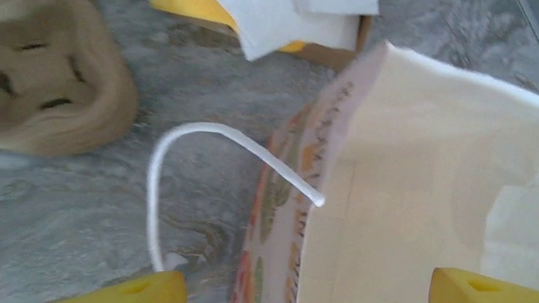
(1) If this photo were placed immediately to the left of another photo, would the brown pulp cup carrier at pixel 67,91 be closer to the join than to this photo's outer edge?
A: no B: yes
Solution: A
(2) To centre the paper bag at pixel 423,135 in the frame, would a left or right pan of the camera help?
A: right B: left
Solution: A
